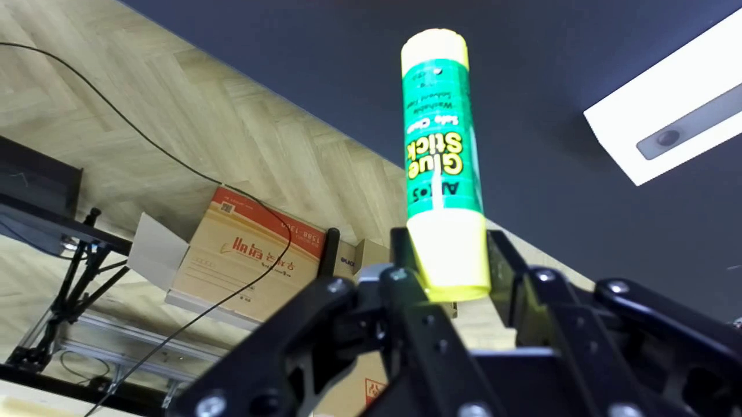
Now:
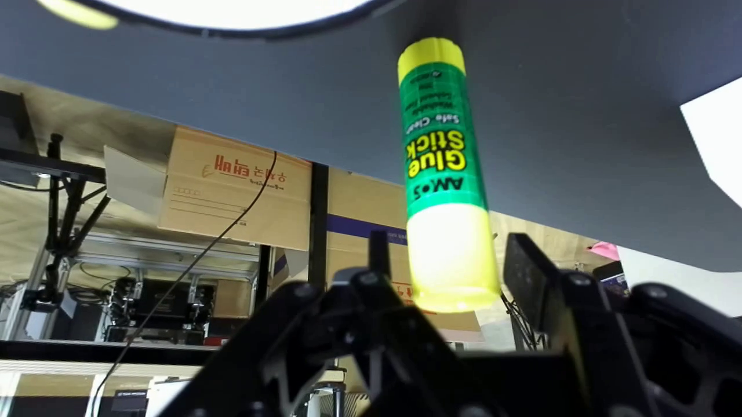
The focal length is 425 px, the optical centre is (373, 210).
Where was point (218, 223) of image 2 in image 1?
[225, 294]
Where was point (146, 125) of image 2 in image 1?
[178, 210]
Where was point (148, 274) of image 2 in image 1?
[126, 376]
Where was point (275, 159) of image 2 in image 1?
[286, 249]
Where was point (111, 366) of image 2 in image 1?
[92, 406]
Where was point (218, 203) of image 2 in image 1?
[228, 278]
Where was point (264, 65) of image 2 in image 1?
[332, 49]
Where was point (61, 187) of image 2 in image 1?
[83, 258]
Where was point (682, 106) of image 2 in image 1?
[584, 113]
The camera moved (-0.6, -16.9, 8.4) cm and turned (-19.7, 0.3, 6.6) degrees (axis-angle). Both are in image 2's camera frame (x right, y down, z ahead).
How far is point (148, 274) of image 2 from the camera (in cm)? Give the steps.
Match in image 1: (126, 376)
Lens distortion: small
With the camera's turn undone = (126, 376) rotated by (19.7, -0.3, -6.6) degrees = (154, 247)
Disparity in y = 247 - 274 = -27 px
Pixels from centre = 247 - 210 = 37 px
Depth = (focal length * move down - pixels from centre * move ahead) / disparity = (425 * (-16.9) - 37 * 8.4) / (-27) = (-7182.5 - 310.8) / (-27) = -7493.3 / (-27) = 277.5 cm
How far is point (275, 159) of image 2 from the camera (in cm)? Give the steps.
Match in image 1: (286, 249)
Lens distortion: small
With the camera's turn undone = (286, 249) rotated by (19.7, -0.3, -6.6) degrees = (278, 111)
Disparity in y = 111 - 159 = -48 px
Pixels from centre = 111 - 210 = -99 px
Depth = (focal length * move down - pixels from centre * move ahead) / disparity = (425 * (-16.9) - (-99) * 8.4) / (-48) = (-7182.5 - (-831.6)) / (-48) = -6350.9 / (-48) = 132.3 cm
